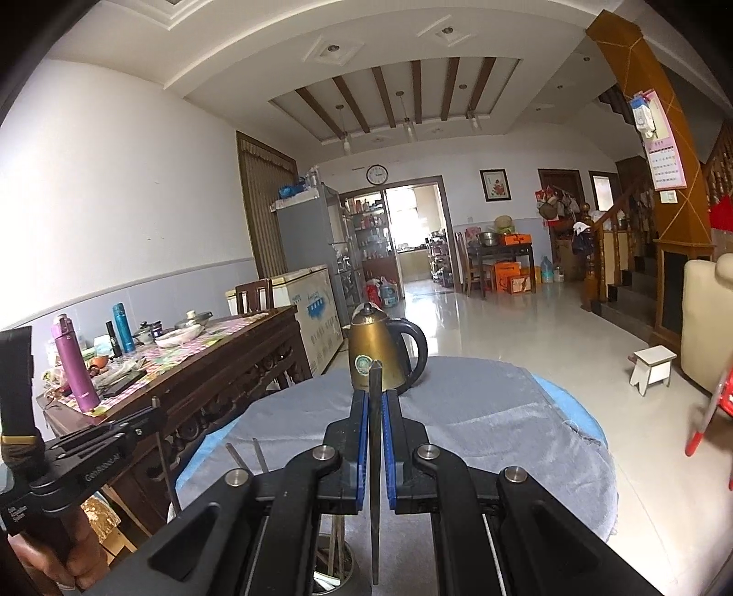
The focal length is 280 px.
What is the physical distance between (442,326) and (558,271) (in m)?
2.696

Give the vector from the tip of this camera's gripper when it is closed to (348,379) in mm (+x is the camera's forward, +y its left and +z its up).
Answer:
(706, 69, -130)

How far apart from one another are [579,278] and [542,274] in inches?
26.99

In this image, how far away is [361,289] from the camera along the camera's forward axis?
13.285ft

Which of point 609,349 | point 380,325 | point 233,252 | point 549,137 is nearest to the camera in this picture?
point 380,325

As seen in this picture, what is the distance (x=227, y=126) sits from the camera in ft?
6.863

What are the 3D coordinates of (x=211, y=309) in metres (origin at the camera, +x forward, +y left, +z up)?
(1.924, 1.222, 0.113)

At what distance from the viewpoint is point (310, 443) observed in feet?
1.815

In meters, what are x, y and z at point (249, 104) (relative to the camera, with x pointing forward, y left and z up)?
(1.940, 1.183, 2.146)

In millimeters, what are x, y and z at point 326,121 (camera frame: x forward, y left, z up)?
(2867, 557, 2555)

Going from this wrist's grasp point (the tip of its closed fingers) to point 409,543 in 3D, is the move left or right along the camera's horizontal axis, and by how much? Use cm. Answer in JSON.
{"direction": "right", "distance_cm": 5.0}

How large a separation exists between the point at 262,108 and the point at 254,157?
643 millimetres

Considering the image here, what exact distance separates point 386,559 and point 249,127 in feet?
11.777

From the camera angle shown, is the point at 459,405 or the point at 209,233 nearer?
the point at 459,405

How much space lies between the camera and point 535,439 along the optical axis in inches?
16.34

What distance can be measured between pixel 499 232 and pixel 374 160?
2.409 meters

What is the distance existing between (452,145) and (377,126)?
1.404m

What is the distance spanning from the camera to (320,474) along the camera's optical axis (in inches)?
2.90

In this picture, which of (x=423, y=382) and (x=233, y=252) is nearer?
(x=423, y=382)

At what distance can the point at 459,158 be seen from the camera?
157.15 inches

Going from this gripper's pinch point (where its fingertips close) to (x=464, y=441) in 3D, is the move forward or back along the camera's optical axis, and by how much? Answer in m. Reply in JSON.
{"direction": "forward", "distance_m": 0.339}

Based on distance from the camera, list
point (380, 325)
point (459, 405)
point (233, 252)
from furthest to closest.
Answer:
point (233, 252)
point (380, 325)
point (459, 405)

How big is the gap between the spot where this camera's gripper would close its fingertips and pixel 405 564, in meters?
0.298

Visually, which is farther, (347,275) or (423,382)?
(347,275)

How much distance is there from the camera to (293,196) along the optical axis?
9.646 feet

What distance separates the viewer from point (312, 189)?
2.891 meters

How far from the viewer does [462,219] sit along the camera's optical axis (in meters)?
4.315
